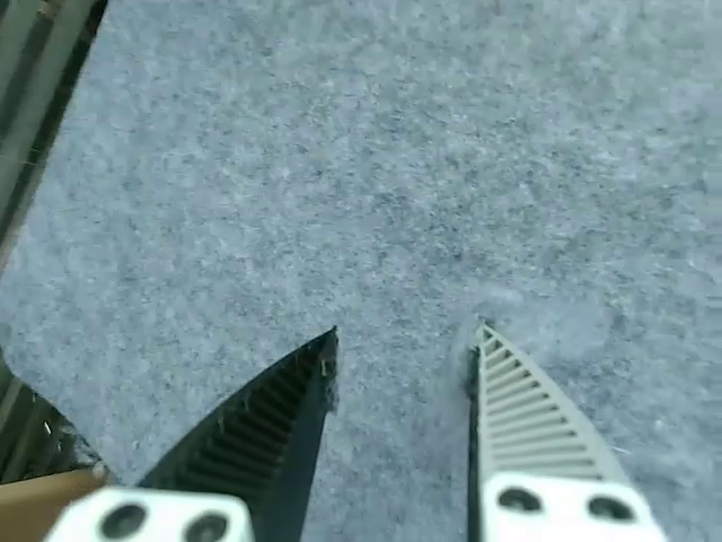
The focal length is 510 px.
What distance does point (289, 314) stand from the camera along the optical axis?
212 mm

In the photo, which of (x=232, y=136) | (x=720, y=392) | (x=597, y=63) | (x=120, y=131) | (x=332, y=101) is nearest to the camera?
(x=720, y=392)

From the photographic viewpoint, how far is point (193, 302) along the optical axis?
0.24 metres

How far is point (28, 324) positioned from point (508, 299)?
0.27m

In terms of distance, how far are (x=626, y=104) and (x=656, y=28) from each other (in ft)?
0.08

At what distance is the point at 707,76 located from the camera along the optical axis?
14.9cm

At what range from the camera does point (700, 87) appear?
15.0cm

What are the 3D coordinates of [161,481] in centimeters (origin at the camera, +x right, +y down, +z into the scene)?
(-3.2, 3.5, 8.4)

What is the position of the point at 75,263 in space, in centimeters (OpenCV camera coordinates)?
(-15.7, -0.3, 28.1)

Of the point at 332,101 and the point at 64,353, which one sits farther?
the point at 64,353

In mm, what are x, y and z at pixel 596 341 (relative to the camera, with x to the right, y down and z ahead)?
(73, 22, 158)

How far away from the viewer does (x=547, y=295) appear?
0.543 ft

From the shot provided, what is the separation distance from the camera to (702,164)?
14.8 cm

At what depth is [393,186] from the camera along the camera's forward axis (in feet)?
0.64

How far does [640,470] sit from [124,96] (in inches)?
11.16

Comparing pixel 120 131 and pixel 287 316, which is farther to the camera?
pixel 120 131

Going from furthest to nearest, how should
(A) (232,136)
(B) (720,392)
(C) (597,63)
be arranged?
(A) (232,136), (C) (597,63), (B) (720,392)

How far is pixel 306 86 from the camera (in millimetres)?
217

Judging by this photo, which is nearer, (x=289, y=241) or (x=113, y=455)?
(x=289, y=241)

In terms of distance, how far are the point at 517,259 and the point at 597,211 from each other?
0.03 m

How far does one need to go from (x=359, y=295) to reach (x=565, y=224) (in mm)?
78

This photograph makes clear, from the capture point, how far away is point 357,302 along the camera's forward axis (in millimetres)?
198

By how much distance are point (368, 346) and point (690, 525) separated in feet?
0.37
